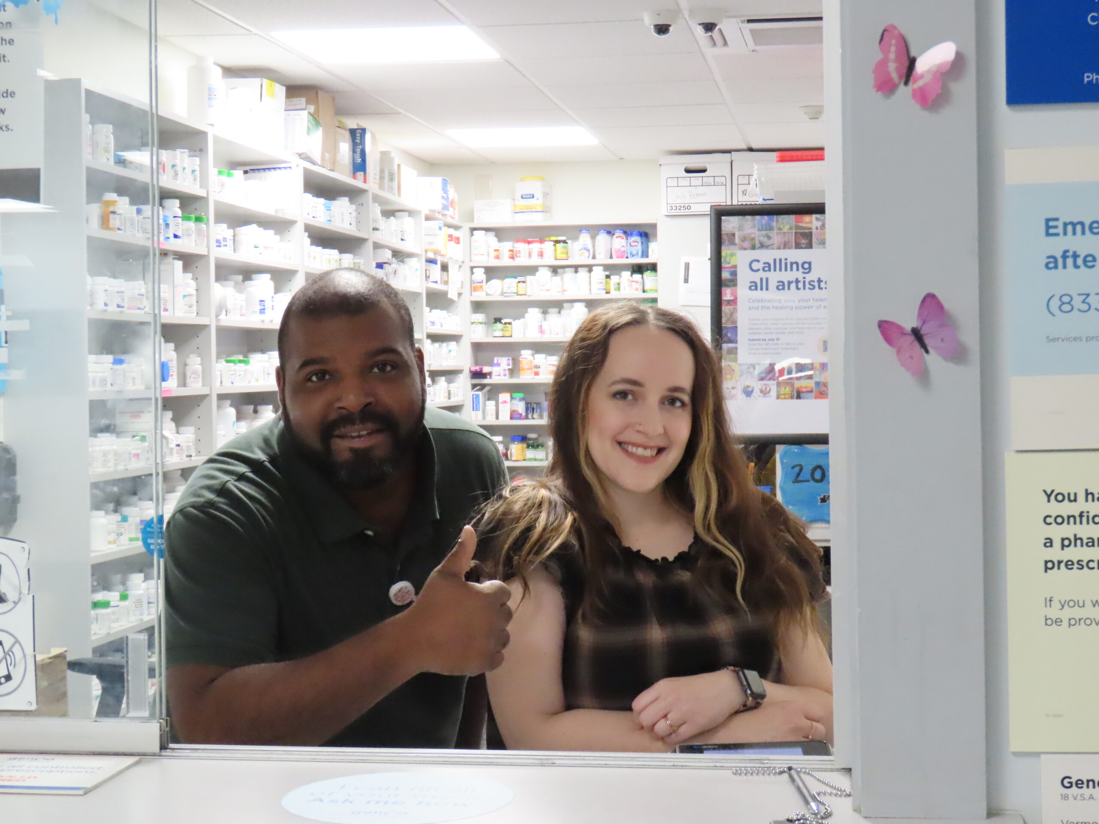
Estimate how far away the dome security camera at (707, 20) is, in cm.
450.4
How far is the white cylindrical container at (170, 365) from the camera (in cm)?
432.8
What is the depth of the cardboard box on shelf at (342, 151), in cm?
591.0
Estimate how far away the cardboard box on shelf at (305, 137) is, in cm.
531.6
